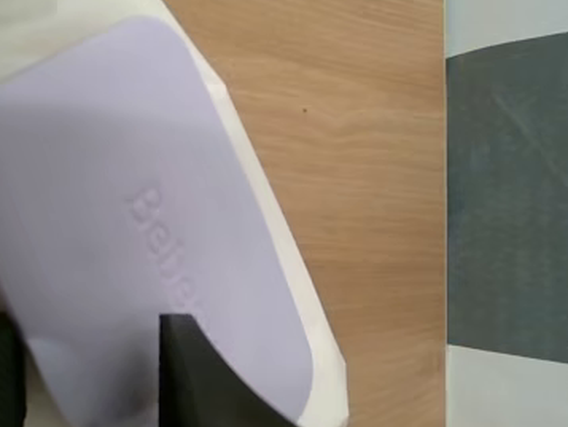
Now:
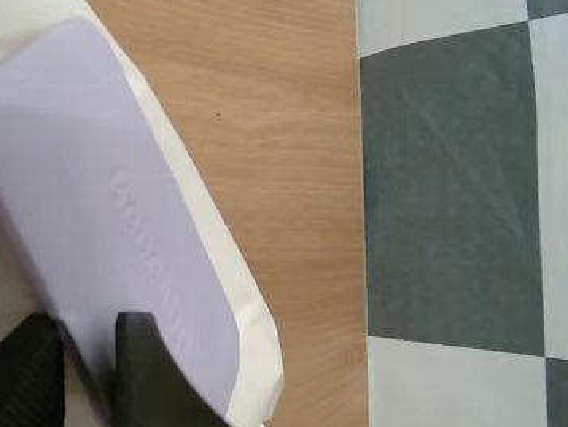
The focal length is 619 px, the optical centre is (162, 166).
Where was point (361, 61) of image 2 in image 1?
[448, 61]
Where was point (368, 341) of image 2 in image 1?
[447, 350]
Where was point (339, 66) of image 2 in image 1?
[426, 65]
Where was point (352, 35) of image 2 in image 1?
[440, 34]
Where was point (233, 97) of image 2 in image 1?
[319, 94]
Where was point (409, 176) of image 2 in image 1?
[498, 180]
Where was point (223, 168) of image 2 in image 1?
[308, 164]
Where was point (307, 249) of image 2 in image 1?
[389, 251]
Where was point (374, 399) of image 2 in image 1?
[452, 410]
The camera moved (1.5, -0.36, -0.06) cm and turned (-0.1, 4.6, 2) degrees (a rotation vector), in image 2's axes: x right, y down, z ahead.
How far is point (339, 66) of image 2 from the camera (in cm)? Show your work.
Same point in image 1: (426, 65)
Lens distortion: small
Corrected for the turn = (426, 65) rotated by (0.1, -4.6, -2) degrees = (366, 59)
Disparity in x = 366 - 339 = 27 px
Pixels from centre = 366 - 162 = 204 px
Depth = (focal length * move right - pixels from centre * move ahead) / disparity = (619 * 1.5 - 204 * (-0.06)) / 27 = (928.5 - (-12.24)) / 27 = 940.74 / 27 = 34.8 cm
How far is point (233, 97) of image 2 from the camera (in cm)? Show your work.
Same point in image 1: (319, 94)
Lens distortion: small
Corrected for the turn = (319, 94) rotated by (0.1, -4.6, -2) degrees = (265, 90)
Disparity in x = 265 - 233 = 32 px
Pixels from centre = 265 - 162 = 103 px
Depth = (focal length * move right - pixels from centre * move ahead) / disparity = (619 * 1.5 - 103 * (-0.06)) / 32 = (928.5 - (-6.18)) / 32 = 934.68 / 32 = 29.2 cm
